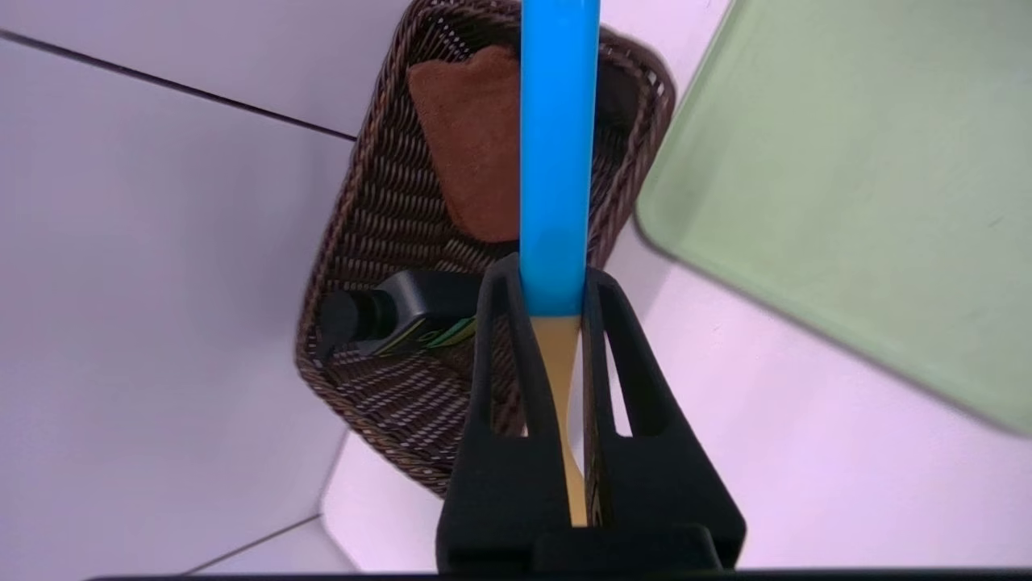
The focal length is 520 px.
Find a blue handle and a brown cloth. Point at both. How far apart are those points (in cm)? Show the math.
Blue handle: pixel (543, 69), depth ≈ 9.8 cm
Brown cloth: pixel (463, 91), depth ≈ 32.7 cm
Offset across the image ≈ 9.3 cm
Depth offset = 32.7 - 9.8 = 22.9 cm
Distance = sqrt(offset across the image^2 + depth offset^2) = sqrt(9.3^2 + 22.9^2) = 24.7 cm
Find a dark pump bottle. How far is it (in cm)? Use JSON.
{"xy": [403, 317], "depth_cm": 33.2}
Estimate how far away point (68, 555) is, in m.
0.359
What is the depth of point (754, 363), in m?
0.329
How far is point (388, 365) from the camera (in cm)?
43.2
